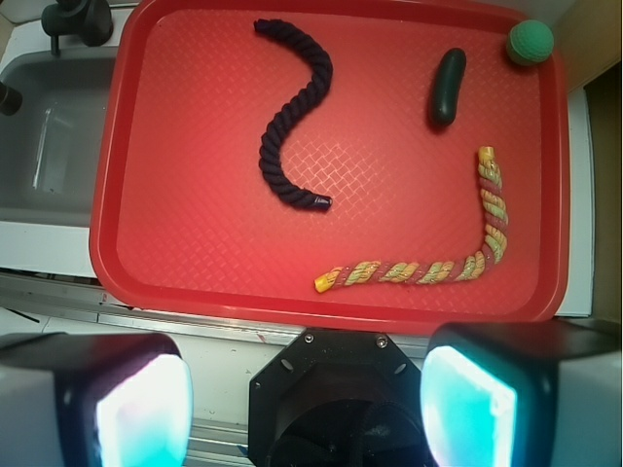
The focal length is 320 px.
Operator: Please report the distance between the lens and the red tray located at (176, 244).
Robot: From where the picture was taken, the red tray located at (176, 244) is about 11.0 in away.
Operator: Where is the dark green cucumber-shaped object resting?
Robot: It is lying on the red tray.
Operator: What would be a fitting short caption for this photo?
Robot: Two ropes and green objects by a sink
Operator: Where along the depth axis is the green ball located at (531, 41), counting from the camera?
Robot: The green ball located at (531, 41) lies at roughly 10.1 in from the camera.
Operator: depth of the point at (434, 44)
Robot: From the viewpoint of this photo, the point at (434, 44) is 11.2 in away.
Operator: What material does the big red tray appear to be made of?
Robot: Plastic
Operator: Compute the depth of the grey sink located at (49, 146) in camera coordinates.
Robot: As far as I can tell, the grey sink located at (49, 146) is 11.8 in from the camera.
